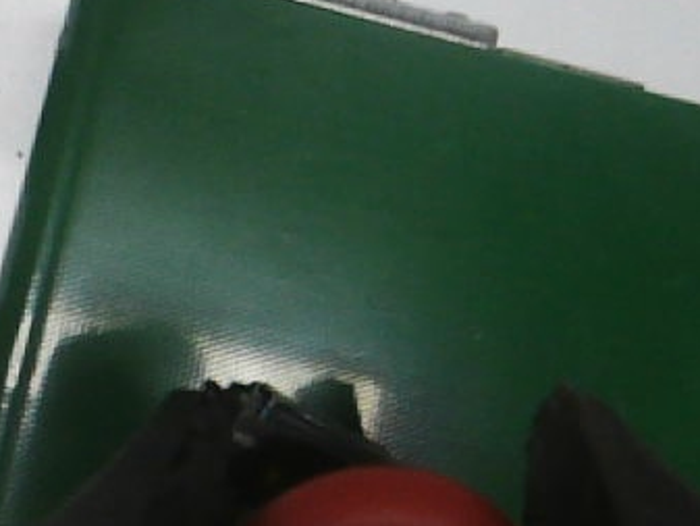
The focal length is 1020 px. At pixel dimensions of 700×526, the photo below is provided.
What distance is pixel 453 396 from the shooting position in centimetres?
18.7

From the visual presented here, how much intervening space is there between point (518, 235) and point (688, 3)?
131 millimetres

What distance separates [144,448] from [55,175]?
3.32 inches

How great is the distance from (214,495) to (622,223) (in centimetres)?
10.9

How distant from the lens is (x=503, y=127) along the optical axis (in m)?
0.195

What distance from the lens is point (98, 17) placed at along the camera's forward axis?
0.182 meters

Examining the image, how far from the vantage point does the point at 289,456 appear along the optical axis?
0.145m

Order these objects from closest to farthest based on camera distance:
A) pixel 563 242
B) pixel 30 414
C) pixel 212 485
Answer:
pixel 212 485, pixel 30 414, pixel 563 242

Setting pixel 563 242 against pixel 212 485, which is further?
pixel 563 242

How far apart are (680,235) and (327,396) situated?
0.254 ft

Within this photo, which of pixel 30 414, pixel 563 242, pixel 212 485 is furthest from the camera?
pixel 563 242

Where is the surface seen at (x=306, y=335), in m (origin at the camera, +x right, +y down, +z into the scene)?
(-0.008, 0.013, 0.183)

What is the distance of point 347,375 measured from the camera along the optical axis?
0.184m

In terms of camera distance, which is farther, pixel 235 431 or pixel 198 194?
pixel 198 194

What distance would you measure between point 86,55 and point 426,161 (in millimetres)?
64

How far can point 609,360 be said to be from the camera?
194 mm

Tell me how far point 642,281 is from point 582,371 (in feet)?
0.071

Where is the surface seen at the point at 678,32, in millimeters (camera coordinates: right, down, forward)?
(92, -65, 283)

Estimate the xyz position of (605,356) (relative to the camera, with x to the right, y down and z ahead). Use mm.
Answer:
(49, 18, 194)

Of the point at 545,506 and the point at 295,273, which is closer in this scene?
the point at 545,506

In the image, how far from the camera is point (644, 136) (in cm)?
20.1

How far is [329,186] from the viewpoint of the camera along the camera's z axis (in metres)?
0.186

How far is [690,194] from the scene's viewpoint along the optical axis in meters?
0.201
